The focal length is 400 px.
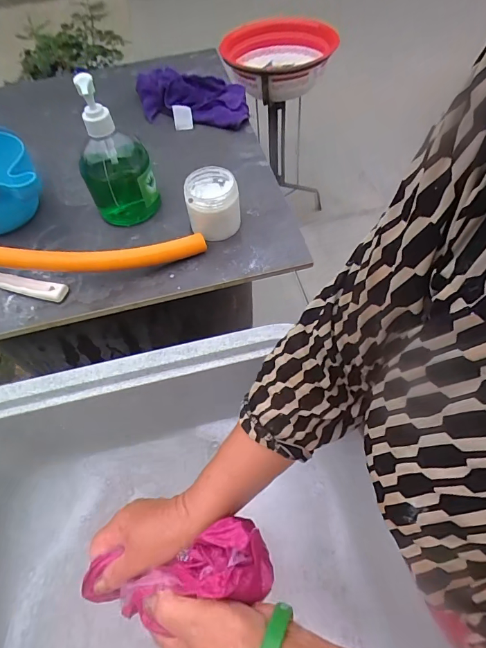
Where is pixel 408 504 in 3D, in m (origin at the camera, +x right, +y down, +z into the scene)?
(0.094, 0.102, 0.225)

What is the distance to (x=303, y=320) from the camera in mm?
342

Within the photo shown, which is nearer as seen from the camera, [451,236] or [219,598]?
[451,236]

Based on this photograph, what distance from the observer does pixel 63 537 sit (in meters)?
0.527

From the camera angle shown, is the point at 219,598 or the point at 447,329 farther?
the point at 219,598

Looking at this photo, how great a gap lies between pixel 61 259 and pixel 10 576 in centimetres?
39.6

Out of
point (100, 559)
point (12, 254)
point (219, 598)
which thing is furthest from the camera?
point (12, 254)

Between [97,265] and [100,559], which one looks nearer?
[100,559]

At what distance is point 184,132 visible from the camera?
0.664 metres

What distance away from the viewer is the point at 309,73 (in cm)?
135.2

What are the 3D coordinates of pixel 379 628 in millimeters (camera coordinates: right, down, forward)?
(151, 339, 441)

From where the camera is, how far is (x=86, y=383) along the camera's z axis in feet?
1.487

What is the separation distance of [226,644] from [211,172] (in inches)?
18.10

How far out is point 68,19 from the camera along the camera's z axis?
1.248 metres

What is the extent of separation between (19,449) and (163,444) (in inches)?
7.13

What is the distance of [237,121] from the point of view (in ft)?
2.157

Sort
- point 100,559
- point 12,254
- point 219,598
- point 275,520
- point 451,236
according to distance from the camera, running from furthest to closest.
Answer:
point 275,520 → point 12,254 → point 100,559 → point 219,598 → point 451,236

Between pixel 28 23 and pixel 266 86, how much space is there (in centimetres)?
77.4

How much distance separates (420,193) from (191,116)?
0.564 metres

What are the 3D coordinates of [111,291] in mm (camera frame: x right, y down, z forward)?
(-155, -39, 467)

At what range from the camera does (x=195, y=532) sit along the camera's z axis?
0.337 m

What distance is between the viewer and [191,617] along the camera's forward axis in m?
0.281

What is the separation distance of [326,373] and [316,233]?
164.1 centimetres
